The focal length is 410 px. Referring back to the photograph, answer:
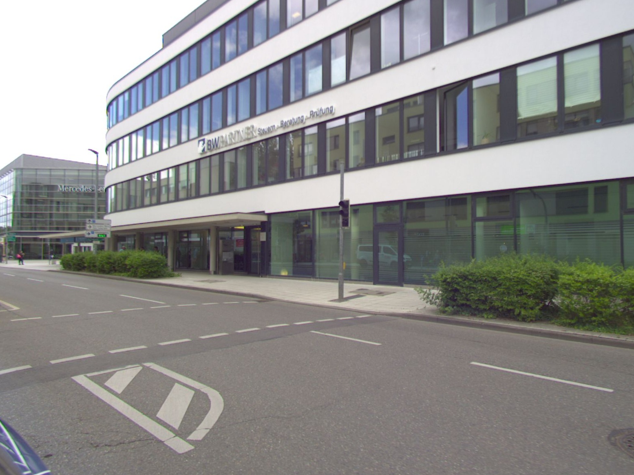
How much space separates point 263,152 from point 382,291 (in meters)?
13.4

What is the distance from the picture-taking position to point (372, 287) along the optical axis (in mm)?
14841

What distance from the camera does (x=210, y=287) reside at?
1596 centimetres

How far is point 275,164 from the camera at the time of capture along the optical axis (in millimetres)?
24810

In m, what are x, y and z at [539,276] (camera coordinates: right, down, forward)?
(4.63, 0.80, 8.33)

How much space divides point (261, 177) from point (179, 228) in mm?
7024

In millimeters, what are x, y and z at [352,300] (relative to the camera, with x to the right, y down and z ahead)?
(1065, 1849, 12247)

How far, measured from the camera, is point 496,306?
358 inches

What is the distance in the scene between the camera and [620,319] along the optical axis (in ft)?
24.9

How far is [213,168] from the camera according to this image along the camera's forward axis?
2633 centimetres

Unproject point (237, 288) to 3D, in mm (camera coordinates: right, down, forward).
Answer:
(-3070, 1902, 15800)

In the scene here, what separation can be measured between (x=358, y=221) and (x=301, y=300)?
3330cm

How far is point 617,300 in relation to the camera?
735cm

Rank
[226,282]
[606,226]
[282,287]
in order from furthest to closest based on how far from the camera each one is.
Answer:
[226,282], [282,287], [606,226]

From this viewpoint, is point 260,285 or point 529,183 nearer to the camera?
point 529,183

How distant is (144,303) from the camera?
11.0m

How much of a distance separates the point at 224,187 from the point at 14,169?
71.9 meters

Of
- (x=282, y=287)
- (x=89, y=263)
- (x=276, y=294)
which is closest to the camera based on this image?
(x=276, y=294)

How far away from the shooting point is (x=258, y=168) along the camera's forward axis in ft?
74.6

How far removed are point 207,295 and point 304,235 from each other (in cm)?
3666

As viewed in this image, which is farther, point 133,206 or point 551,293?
point 133,206

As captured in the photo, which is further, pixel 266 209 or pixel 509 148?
pixel 266 209

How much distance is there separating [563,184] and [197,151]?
67.5ft
